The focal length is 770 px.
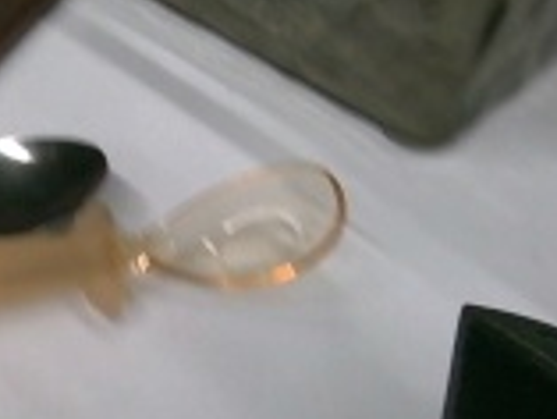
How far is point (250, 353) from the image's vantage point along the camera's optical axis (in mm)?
165

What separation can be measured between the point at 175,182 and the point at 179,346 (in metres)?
0.05

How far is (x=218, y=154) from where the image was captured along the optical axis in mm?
204

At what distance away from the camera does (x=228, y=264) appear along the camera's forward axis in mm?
180

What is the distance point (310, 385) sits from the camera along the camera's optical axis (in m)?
0.16

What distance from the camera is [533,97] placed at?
0.744 feet

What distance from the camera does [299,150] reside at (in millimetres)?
207

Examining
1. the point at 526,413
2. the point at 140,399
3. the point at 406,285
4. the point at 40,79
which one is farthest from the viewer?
the point at 40,79

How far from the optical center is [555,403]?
8.5 cm

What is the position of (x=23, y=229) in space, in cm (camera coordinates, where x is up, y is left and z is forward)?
(-0.4, 5.7, 16.7)

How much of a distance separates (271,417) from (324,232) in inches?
1.98

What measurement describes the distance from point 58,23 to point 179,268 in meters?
0.11

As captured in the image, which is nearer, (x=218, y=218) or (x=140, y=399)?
(x=140, y=399)

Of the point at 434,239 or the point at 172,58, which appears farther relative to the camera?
the point at 172,58

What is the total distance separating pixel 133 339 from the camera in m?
0.16

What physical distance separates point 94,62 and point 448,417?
16.2 centimetres

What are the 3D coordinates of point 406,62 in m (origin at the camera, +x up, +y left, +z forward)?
(0.034, -0.028, 0.197)

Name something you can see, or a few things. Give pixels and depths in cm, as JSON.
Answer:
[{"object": "plastic spoon", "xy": [51, 268], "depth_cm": 16.3}]
